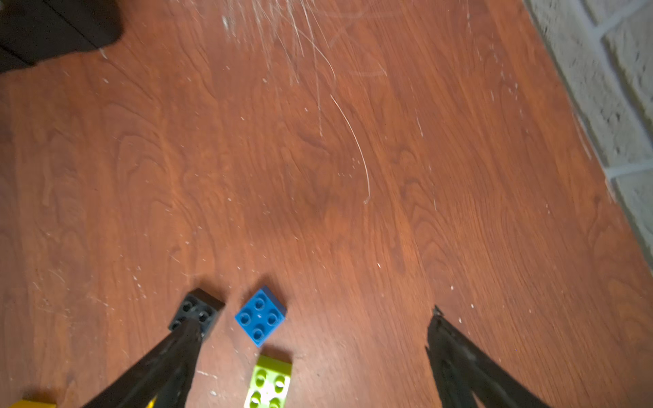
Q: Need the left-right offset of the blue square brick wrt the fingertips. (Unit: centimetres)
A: Left by 5 cm
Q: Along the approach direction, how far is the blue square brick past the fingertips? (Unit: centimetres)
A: 7 cm
